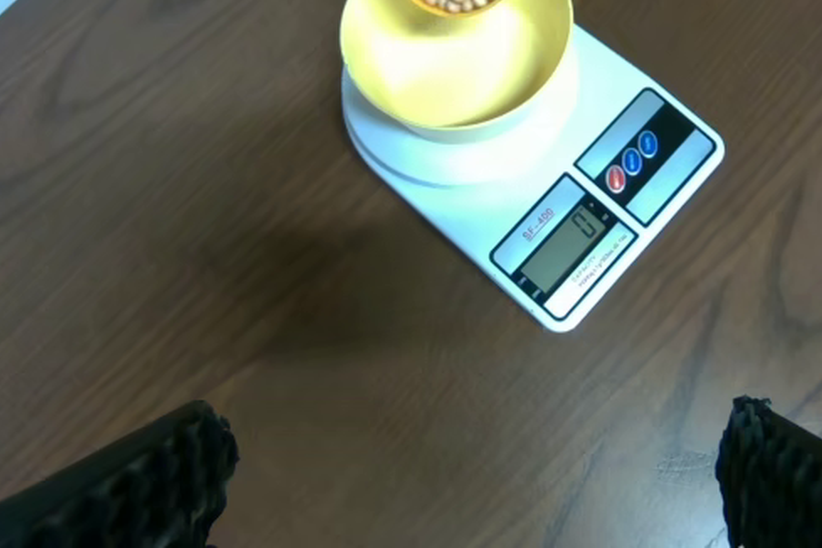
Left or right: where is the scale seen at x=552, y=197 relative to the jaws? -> Right
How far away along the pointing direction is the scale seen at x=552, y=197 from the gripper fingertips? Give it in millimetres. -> Approximately 223 mm
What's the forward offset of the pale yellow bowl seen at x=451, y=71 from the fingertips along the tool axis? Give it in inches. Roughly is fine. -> Approximately 10 in
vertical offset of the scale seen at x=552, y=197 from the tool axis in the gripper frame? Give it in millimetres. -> Down by 41 mm
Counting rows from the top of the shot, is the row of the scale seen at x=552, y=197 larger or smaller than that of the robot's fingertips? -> Smaller
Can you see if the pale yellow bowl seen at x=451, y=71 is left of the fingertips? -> Yes
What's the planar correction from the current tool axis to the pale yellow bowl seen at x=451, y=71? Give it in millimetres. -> Left by 16 mm, up by 24 mm
